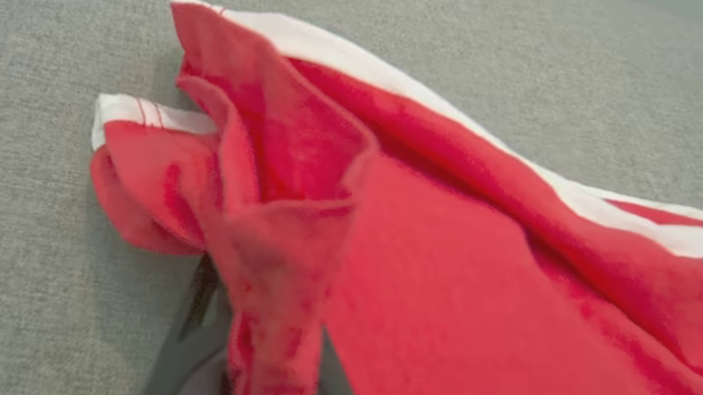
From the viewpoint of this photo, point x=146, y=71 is 181 millimetres away.
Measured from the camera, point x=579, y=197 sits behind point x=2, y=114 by 60 millimetres.
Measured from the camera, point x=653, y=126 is 281 millimetres away.
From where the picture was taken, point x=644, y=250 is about 193 millimetres away.
